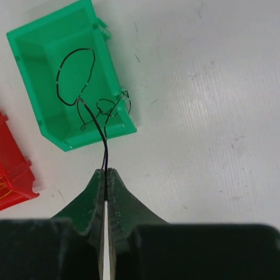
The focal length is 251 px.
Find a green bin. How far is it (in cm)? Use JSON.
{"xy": [30, 64], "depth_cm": 34.3}
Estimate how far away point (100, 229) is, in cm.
6.8
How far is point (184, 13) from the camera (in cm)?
34.6
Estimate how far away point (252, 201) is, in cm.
38.6
